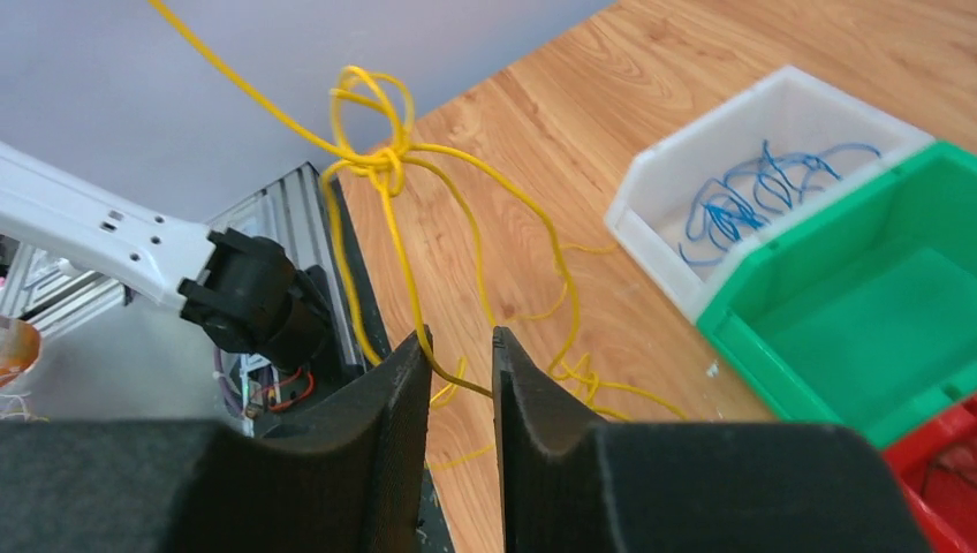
### Is the green plastic bin located at [839, 317] left or right of the fingertips from this viewpoint?
right

### If you compare how far the white bin located at [792, 112] and the red plastic bin located at [931, 457] are from the gripper's fingertips, which one is closer?
red plastic bin

### In the image, to move the white bin located at [792, 112] to the green plastic bin located at [839, 317], is the direction down or up?
down

### After the gripper moves 240 mm in its pointing direction, are the fingertips beyond the point level with the green plastic bin located at [839, 317]? True or false?
True.

